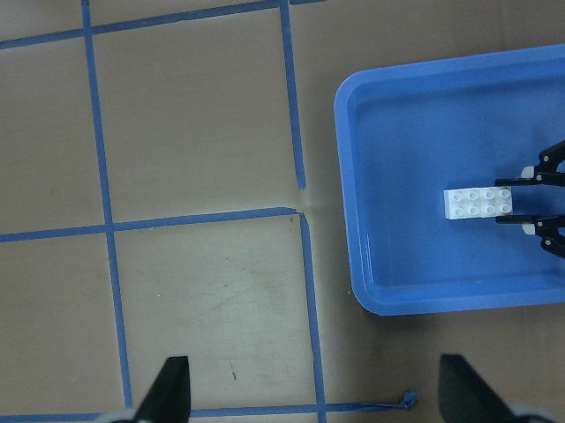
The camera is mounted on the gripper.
how long is the white block actually, not in the image
In centimeters, please. Return JSON.
=> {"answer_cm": 6.8}
Jaw opening for the white block, in centimeters? Return JSON.
=> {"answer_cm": 3.2}
What distance separates the white block from the camera, in centimeters? Return JSON.
=> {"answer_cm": 43.4}
